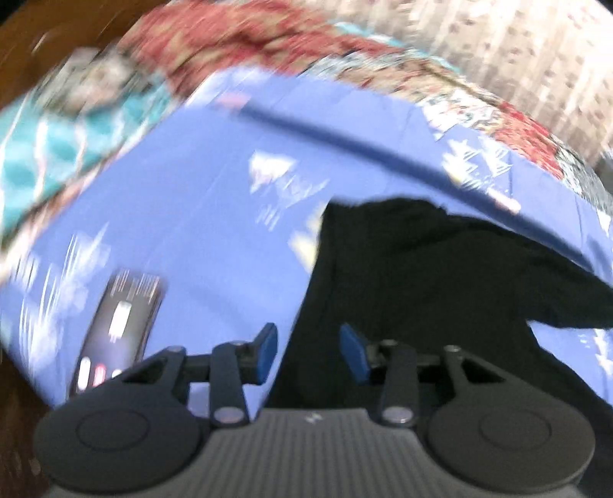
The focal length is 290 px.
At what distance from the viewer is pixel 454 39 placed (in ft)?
2.403

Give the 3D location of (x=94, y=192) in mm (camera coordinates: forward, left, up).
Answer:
(336, 341, 110)

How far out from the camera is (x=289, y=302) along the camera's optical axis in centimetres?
28.5

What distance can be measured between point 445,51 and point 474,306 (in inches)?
41.25

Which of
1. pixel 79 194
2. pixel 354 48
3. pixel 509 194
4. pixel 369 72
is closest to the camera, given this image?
pixel 79 194

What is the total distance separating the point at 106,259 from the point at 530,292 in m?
0.535

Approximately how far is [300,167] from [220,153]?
0.136 metres

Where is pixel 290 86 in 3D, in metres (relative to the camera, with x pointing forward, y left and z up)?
(0.483, 0.046, 0.349)

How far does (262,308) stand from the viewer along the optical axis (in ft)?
0.900

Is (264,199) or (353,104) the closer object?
(264,199)

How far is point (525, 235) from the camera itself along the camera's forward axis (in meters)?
0.400

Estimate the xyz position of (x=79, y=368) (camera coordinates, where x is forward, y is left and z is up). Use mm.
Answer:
(193, 228, -102)

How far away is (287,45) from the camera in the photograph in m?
0.530

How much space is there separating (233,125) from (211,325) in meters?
0.367

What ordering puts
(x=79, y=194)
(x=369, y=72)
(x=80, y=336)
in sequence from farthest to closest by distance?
(x=369, y=72)
(x=79, y=194)
(x=80, y=336)

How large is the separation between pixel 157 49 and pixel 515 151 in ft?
2.623

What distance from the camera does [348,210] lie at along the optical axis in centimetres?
35.9

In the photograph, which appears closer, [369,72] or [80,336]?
[80,336]

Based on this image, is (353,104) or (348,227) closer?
(348,227)

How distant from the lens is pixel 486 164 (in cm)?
42.4

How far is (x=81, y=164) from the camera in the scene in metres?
0.351

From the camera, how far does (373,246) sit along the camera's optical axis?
328 millimetres

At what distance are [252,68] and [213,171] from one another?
12.89 inches
